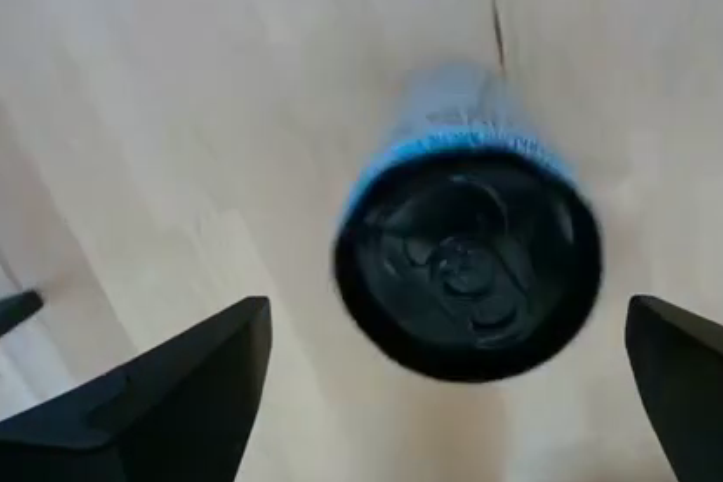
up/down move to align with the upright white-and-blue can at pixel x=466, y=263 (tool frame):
1.1 centimetres up.
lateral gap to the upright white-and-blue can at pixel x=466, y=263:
0.5 centimetres right.
